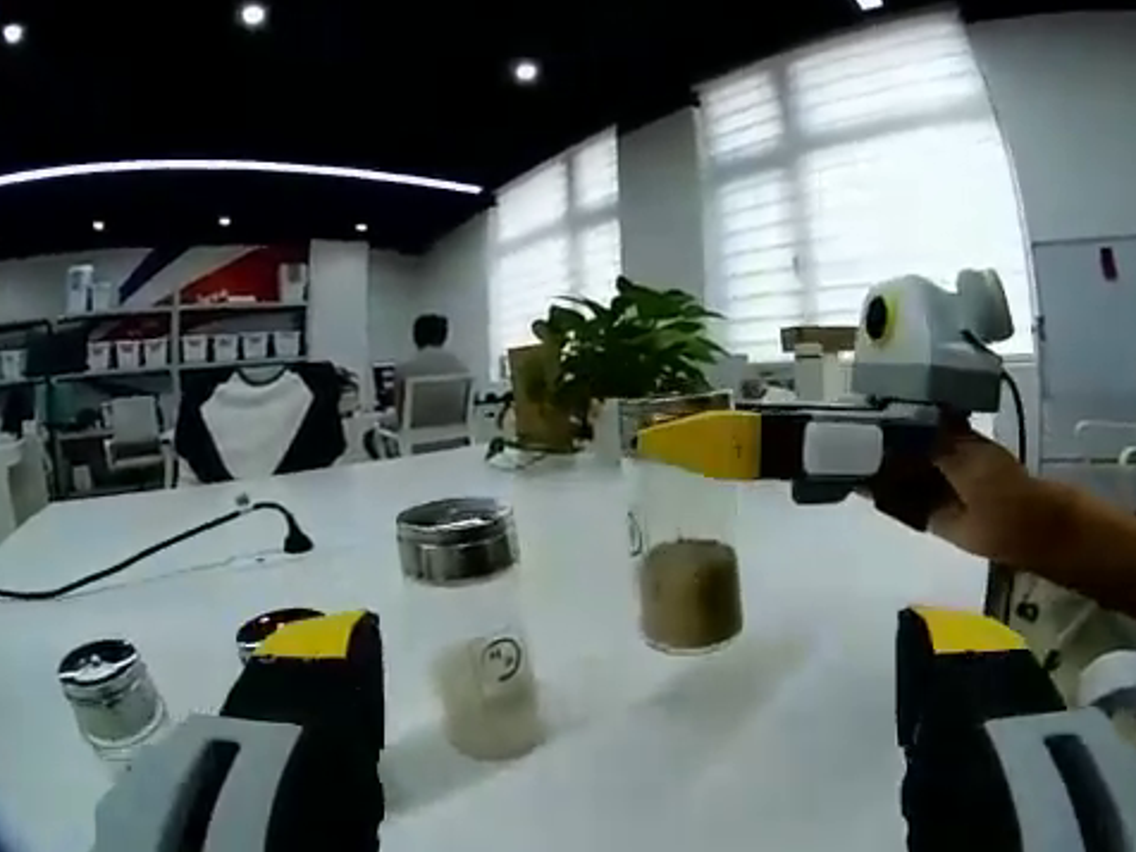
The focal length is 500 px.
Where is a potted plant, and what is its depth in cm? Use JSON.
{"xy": [636, 347], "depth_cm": 90.8}
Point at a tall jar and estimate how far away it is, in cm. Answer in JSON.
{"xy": [461, 554], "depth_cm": 18.5}
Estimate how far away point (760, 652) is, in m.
0.281
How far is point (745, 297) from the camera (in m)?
2.593
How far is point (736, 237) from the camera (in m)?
2.603
